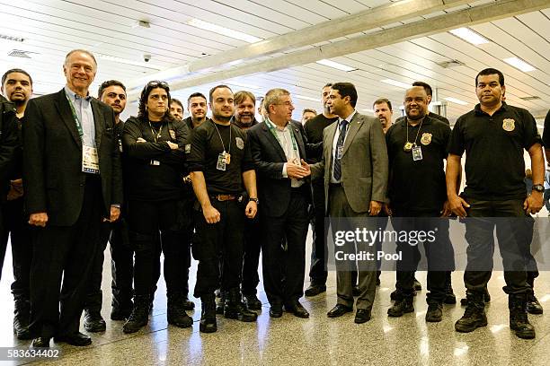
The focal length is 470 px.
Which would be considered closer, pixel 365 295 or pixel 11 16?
pixel 365 295

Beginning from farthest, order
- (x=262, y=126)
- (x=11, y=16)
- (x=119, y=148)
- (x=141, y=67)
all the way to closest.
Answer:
(x=141, y=67)
(x=11, y=16)
(x=262, y=126)
(x=119, y=148)

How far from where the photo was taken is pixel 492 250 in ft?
9.93

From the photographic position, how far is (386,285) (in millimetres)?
4305

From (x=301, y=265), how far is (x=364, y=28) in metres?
4.30

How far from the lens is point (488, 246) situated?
3.03m

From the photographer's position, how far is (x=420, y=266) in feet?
14.1

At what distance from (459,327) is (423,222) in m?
0.76

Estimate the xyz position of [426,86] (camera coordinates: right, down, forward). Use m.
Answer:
(1.21, -0.77, 3.71)

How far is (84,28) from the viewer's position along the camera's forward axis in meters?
7.08

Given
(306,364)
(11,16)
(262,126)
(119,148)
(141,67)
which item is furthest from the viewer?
(141,67)

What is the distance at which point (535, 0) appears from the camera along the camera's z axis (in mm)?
5934

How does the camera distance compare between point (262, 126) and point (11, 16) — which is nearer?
point (262, 126)

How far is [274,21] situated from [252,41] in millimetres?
1077

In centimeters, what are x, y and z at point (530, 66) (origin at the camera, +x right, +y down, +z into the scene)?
(531, -242, 966)

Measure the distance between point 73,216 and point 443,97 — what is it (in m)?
12.1

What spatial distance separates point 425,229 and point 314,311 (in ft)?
3.35

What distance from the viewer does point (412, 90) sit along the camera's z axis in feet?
11.2

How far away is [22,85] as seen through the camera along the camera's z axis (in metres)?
3.18

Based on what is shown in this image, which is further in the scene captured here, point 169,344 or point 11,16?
point 11,16

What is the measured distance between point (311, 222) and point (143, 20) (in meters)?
4.28

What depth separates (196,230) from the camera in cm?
310

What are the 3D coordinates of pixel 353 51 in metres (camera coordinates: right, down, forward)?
(1.31, -2.19, 7.73)
